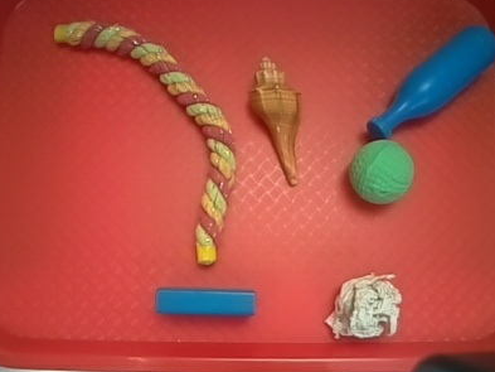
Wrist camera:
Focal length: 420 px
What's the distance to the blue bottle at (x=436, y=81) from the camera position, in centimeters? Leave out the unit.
27.8
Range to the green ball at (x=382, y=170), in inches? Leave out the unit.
10.3
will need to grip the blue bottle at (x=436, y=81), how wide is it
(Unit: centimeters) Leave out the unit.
3.3
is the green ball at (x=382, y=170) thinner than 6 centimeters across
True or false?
true
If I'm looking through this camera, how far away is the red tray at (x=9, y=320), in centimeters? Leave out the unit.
28.3
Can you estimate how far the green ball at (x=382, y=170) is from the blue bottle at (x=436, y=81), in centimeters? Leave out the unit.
8.0
